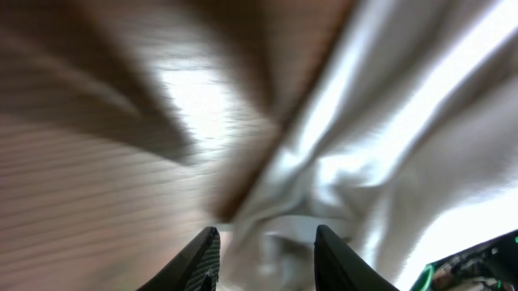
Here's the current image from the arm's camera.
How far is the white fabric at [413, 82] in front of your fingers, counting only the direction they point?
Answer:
The along-axis distance from the fingertips to the white fabric at [413, 82] works out to 1.4 inches.
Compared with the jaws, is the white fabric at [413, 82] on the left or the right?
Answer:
Horizontally, the white fabric at [413, 82] is offset from the gripper to the right.
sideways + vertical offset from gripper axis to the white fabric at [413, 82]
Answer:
Aligning the claw with the white fabric at [413, 82] in the end effector's frame takes 2.4 inches right and 1.9 inches up.
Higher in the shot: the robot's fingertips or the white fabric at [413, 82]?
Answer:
The white fabric at [413, 82] is higher in the shot.
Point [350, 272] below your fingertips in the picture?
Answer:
Yes.
